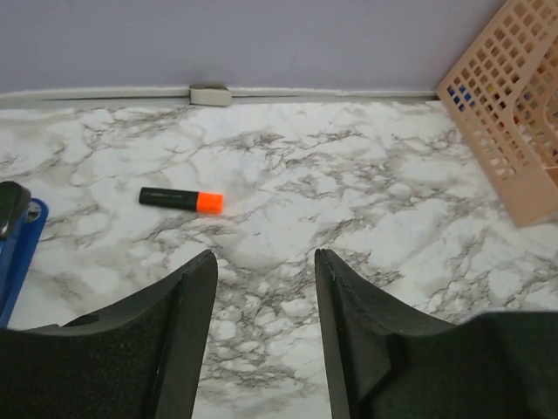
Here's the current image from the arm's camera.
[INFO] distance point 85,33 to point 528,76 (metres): 0.645
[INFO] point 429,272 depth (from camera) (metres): 0.495
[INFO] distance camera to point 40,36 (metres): 0.426
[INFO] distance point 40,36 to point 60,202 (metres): 0.213
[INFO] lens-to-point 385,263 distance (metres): 0.484
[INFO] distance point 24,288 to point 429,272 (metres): 0.509
